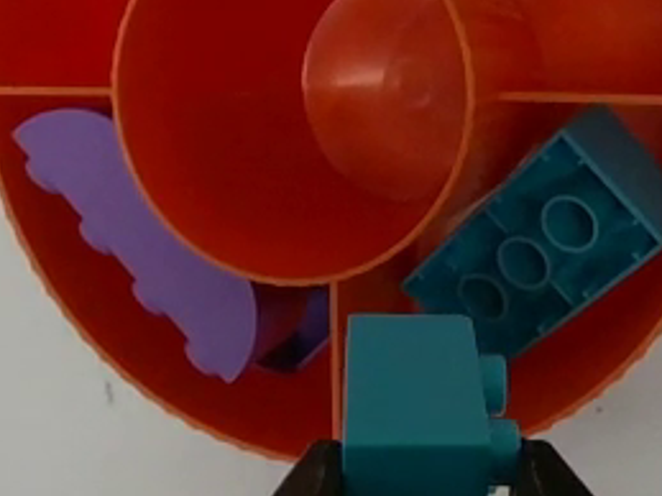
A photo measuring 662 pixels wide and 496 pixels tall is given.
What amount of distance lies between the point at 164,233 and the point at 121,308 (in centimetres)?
3.5

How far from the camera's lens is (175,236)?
6.86 inches

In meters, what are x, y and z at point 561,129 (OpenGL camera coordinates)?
(0.045, 0.023, -0.194)

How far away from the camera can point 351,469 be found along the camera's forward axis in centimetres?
12.9

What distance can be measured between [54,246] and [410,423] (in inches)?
4.33

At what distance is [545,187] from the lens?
20.6 cm

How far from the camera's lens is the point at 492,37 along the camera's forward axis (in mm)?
176

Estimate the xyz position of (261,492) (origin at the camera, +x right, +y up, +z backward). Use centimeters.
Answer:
(-2.1, -7.6, -31.3)

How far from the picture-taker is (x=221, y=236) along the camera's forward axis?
182 mm

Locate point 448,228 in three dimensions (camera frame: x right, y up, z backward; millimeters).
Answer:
(27, 4, -224)

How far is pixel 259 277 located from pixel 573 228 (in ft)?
0.237

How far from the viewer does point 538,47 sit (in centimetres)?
23.0

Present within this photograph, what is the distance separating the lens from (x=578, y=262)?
0.209 metres

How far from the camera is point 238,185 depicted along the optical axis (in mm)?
203

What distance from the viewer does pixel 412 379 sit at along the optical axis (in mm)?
143

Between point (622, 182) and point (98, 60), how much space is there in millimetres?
123
